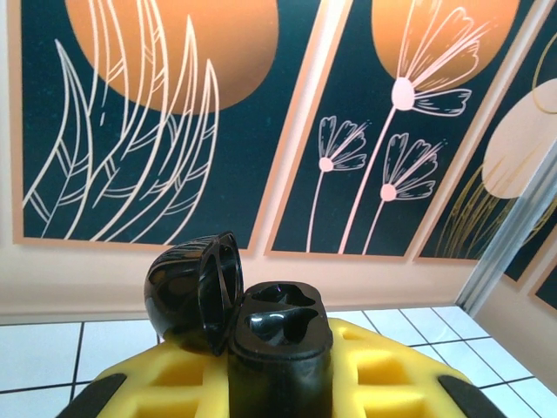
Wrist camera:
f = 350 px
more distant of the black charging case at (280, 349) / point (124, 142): Point (124, 142)
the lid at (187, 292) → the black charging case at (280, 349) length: 0.8 inches
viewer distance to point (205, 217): 20.3 inches
